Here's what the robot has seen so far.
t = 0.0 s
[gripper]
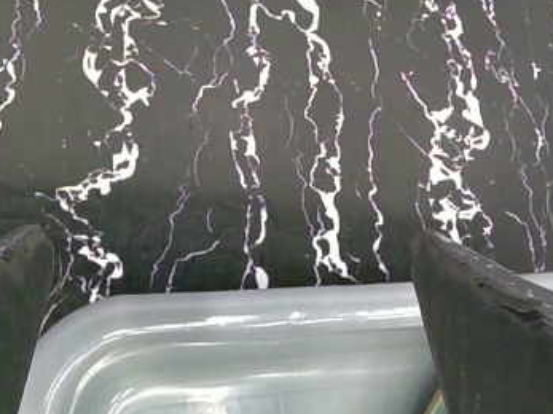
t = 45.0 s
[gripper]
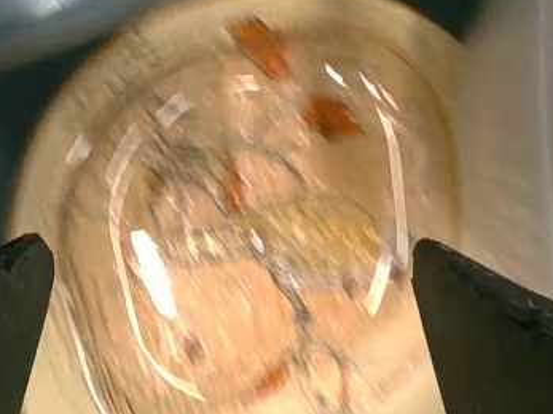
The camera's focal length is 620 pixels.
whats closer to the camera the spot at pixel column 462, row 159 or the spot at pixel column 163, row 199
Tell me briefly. The spot at pixel column 163, row 199 is nearer.
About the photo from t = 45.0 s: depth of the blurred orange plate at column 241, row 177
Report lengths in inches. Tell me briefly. It's roughly 8.3 inches from the lens.
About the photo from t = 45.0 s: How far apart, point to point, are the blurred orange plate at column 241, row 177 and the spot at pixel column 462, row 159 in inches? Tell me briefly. Roughly 3.3 inches.
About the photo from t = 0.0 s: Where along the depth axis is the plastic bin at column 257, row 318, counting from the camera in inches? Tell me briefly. The camera is 10.6 inches from the plastic bin at column 257, row 318.
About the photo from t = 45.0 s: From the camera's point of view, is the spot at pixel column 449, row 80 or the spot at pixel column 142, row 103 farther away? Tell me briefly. the spot at pixel column 449, row 80
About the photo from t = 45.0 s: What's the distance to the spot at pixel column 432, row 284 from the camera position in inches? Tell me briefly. It's 5.4 inches away.
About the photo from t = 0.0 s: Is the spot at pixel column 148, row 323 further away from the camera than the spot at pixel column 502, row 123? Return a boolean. False
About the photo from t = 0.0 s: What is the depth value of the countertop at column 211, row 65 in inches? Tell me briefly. Depth: 18.2 inches.
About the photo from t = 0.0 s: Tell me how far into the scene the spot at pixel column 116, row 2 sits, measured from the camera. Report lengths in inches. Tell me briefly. Its depth is about 17.8 inches.
